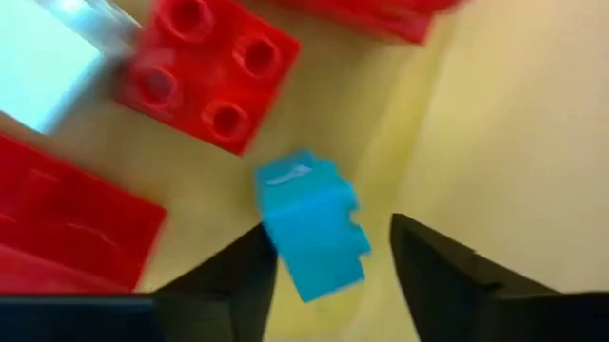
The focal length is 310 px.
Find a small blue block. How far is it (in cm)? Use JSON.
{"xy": [312, 228], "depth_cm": 8.0}
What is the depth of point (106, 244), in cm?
7.7
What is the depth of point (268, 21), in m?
0.086
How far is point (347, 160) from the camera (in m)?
0.109
